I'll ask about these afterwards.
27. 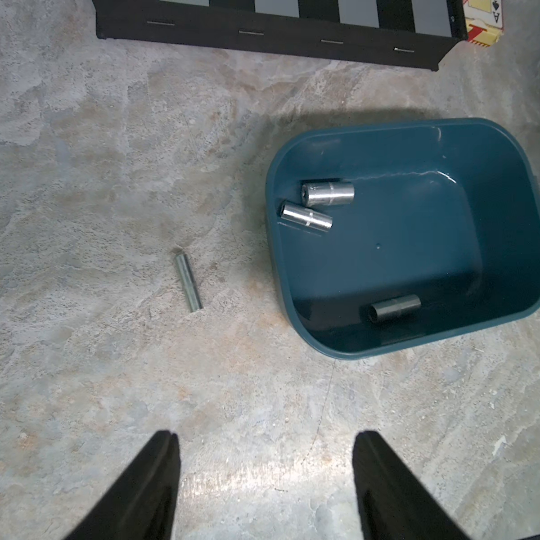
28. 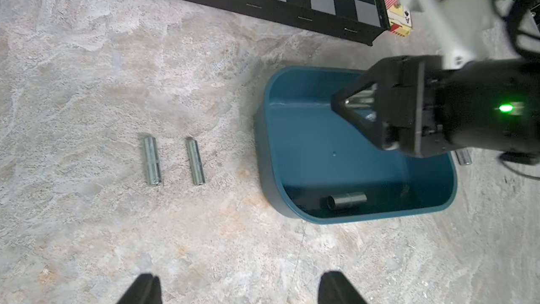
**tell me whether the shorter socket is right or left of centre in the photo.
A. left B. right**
A.

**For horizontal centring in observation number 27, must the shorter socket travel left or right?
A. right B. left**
B.

